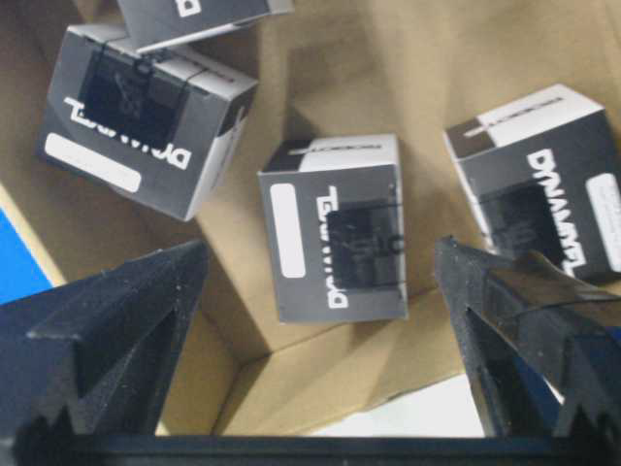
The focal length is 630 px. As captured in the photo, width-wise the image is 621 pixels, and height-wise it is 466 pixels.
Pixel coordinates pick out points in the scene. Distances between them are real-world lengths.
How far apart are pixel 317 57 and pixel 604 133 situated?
110 mm

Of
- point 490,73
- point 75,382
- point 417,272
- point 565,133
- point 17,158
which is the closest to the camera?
point 75,382

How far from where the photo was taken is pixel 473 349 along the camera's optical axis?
13.4 cm

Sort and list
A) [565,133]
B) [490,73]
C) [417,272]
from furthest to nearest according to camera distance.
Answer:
[417,272], [490,73], [565,133]

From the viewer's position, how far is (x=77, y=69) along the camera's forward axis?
8.18 inches

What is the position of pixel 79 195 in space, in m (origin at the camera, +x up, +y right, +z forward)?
(0.018, -0.088, 0.243)

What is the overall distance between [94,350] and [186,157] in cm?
12.5

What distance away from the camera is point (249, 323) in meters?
0.296

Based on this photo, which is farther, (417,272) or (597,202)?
(417,272)

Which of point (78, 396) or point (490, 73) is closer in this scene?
point (78, 396)

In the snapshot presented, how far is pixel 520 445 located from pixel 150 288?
72 mm

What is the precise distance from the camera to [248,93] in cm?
24.0

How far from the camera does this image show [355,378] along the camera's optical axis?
0.246 m

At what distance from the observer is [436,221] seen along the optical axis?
26.7 cm

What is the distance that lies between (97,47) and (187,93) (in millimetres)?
33

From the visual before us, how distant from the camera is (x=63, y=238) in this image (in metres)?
0.225

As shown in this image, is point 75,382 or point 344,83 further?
point 344,83

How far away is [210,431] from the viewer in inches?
10.27

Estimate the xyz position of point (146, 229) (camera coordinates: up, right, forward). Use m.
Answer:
(0.005, -0.072, 0.281)

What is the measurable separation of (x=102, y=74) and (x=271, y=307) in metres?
0.130

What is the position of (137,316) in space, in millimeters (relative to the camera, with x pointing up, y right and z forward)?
(-14, -31, 115)

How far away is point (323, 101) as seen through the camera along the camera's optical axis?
255 mm

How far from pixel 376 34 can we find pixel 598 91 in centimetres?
8.8
